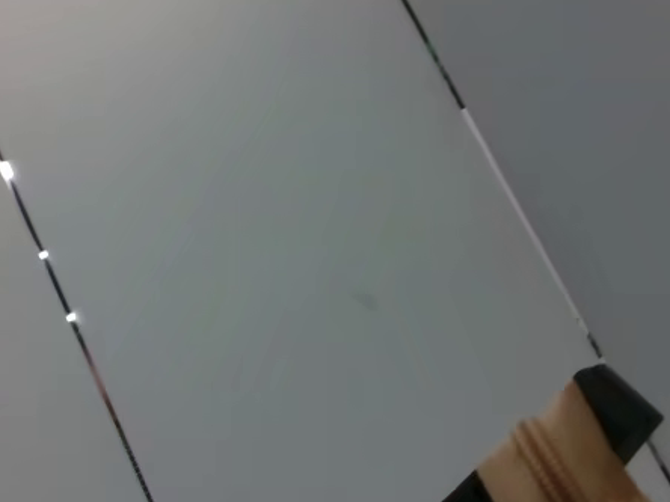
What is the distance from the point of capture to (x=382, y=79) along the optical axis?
85.8 centimetres

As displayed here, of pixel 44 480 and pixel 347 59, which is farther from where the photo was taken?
pixel 347 59

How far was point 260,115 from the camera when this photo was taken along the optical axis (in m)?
0.832

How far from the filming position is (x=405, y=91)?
2.816 ft

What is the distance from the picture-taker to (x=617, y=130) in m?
0.743

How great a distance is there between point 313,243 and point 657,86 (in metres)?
0.306

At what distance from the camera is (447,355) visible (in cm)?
80.8

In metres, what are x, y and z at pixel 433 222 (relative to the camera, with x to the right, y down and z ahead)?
(0.090, -0.026, 0.833)

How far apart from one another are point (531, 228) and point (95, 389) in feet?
1.360

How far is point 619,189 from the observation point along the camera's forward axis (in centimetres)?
75.8

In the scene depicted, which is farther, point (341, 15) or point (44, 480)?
point (341, 15)

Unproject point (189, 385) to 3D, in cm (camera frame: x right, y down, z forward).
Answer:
(-12.3, 11.4, 76.7)

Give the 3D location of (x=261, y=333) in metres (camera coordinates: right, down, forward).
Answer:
(-0.063, 0.072, 0.786)

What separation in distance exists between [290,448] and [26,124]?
0.363m

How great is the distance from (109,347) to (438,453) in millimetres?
295

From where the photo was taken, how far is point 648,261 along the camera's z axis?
758 millimetres

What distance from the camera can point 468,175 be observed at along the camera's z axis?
84.8 centimetres

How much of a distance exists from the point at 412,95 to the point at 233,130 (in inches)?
6.75

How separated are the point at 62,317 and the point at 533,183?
1.405 ft

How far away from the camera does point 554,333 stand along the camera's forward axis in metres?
0.825
